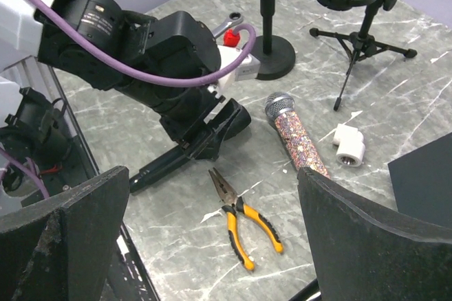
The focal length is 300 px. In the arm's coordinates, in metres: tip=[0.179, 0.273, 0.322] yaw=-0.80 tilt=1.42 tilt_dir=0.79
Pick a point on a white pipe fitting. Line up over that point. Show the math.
White pipe fitting: pixel (348, 137)
Spot straight below the gripper: (249, 263)
Gap right in the image ≈ 0.162 m
Gap up in the image ≈ 0.173 m
Image right, in the arm's axes = (cos(yaw), sin(yaw)) = (cos(-0.80), sin(-0.80)) = (0.697, -0.717)
Image up, in the arm's axes = (-sin(yaw), cos(yaw)) = (0.717, 0.697)
Move = gap right × image right + gap up × image up = 0.162 × (0.697, -0.717) + 0.173 × (0.717, 0.697) = (0.237, 0.004) m
Target = tip + move = (0.179, 0.273) + (0.237, 0.004) = (0.416, 0.277) m
Length of the move = √(0.237² + 0.004²) = 0.237 m
Lined up to begin with (within 0.02 m)? 0.237 ≥ 0.02, so no
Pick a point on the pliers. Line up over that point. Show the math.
Pliers: pixel (235, 205)
Spot straight below the gripper: (249, 263)
Gap right in the image ≈ -0.017 m
Gap up in the image ≈ 0.082 m
Image right, in the arm's axes = (cos(yaw), sin(yaw)) = (cos(-0.80), sin(-0.80)) = (0.697, -0.717)
Image up, in the arm's axes = (-sin(yaw), cos(yaw)) = (0.717, 0.697)
Move = gap right × image right + gap up × image up = -0.017 × (0.697, -0.717) + 0.082 × (0.717, 0.697) = (0.047, 0.069) m
Target = tip + move = (0.179, 0.273) + (0.047, 0.069) = (0.226, 0.342) m
Length of the move = √(0.047² + 0.069²) = 0.083 m
Lined up to begin with (within 0.02 m)? 0.083 ≥ 0.02, so no
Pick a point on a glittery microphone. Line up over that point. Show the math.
Glittery microphone: pixel (279, 105)
Spot straight below the gripper: (249, 263)
Gap right in the image ≈ 0.062 m
Gap up in the image ≈ 0.231 m
Image right, in the arm's axes = (cos(yaw), sin(yaw)) = (cos(-0.80), sin(-0.80)) = (0.697, -0.717)
Image up, in the arm's axes = (-sin(yaw), cos(yaw)) = (0.717, 0.697)
Move = gap right × image right + gap up × image up = 0.062 × (0.697, -0.717) + 0.231 × (0.717, 0.697) = (0.209, 0.117) m
Target = tip + move = (0.179, 0.273) + (0.209, 0.117) = (0.388, 0.390) m
Length of the move = √(0.209² + 0.117²) = 0.240 m
Lined up to begin with (within 0.02 m)? 0.240 ≥ 0.02, so no
